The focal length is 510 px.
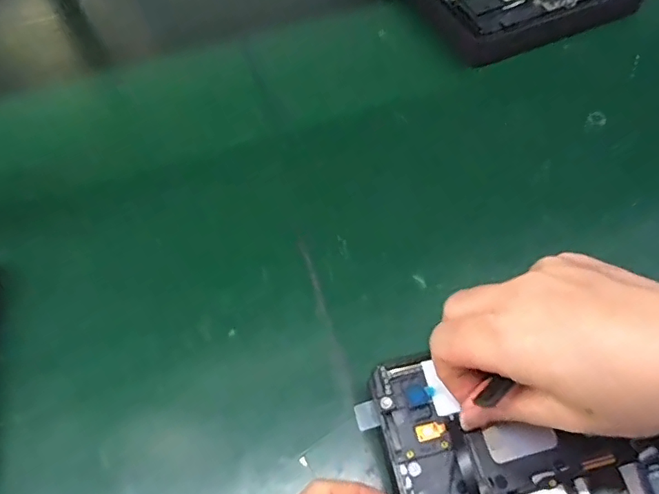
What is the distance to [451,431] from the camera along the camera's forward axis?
21.3cm

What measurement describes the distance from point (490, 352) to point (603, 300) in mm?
41

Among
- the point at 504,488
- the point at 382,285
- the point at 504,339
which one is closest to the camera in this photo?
the point at 504,339

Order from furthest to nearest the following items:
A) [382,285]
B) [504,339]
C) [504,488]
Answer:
[382,285] → [504,488] → [504,339]

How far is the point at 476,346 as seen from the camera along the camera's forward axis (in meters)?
0.182

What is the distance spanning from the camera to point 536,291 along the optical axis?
0.178m

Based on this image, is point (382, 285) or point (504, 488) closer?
point (504, 488)

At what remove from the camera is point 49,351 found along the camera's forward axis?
0.933 ft

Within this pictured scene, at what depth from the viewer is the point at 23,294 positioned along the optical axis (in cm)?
29.8

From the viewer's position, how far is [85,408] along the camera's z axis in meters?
0.272

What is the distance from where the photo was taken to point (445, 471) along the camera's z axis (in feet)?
0.680

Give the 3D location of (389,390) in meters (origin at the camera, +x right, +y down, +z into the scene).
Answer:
(0.026, 0.061, 0.224)

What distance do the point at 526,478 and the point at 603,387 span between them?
6.3 centimetres

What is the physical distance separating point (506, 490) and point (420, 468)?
0.032 metres

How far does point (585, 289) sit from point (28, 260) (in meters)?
0.300

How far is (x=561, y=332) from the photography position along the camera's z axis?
16.6 cm

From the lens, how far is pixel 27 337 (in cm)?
28.4

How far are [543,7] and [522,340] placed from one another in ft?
0.974

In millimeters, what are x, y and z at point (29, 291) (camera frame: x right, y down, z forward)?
(-174, 25, 301)

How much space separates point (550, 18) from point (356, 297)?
0.840 feet

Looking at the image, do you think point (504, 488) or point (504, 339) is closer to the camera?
point (504, 339)

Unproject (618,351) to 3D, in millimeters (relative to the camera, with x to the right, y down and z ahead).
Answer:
(89, 31, 160)
